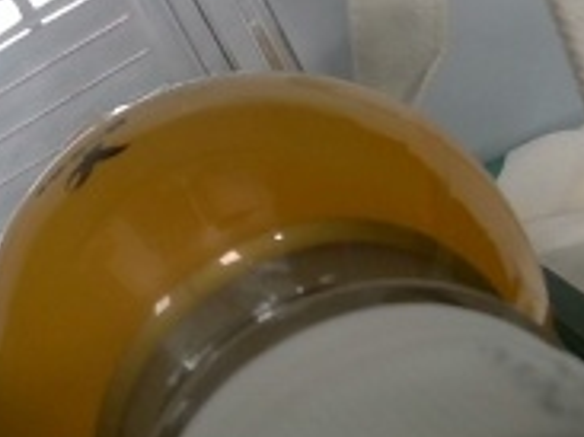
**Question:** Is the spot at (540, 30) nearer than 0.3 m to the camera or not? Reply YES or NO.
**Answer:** YES

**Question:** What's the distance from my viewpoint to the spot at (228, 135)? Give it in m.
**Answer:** 0.081 m

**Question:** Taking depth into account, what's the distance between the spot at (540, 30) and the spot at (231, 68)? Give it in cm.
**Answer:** 8.9 cm

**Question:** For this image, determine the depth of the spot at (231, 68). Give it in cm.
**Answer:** 19.0 cm

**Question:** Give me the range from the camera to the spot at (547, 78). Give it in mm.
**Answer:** 216 mm

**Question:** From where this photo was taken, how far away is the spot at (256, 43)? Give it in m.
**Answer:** 0.191 m

